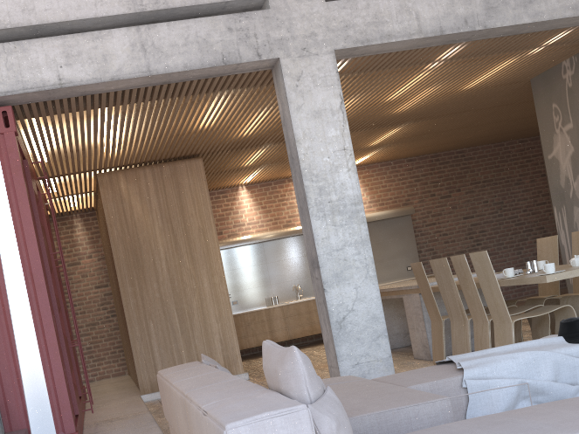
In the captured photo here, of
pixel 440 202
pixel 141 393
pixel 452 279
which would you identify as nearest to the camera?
pixel 452 279

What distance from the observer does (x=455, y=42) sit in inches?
315

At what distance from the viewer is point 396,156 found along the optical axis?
15.5 metres

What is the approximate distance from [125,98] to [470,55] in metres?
3.75

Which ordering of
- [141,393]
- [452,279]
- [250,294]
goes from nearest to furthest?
[452,279] < [141,393] < [250,294]

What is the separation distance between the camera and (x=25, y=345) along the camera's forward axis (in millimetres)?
2731

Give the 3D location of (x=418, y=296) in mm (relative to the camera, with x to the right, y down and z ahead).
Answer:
(1531, 949, 9161)

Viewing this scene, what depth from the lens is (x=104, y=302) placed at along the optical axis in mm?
14125

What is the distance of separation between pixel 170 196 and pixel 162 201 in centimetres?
13

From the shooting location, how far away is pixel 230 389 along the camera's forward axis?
354 centimetres

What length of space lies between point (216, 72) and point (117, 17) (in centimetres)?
98

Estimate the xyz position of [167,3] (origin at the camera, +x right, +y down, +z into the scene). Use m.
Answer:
(-1.09, -1.87, 7.00)

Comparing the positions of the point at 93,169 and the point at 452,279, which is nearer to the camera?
the point at 452,279

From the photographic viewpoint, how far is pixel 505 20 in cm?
781

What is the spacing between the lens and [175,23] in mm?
6996

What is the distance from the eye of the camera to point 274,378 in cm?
321

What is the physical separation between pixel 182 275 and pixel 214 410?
25.1 ft

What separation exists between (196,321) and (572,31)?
5.77m

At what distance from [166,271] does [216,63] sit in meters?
4.22

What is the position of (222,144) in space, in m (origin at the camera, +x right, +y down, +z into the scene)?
(-0.92, -0.97, 10.62)

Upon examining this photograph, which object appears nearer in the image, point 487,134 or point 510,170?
point 487,134

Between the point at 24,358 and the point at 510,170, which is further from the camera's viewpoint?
the point at 510,170

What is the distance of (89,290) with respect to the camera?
14.1 meters
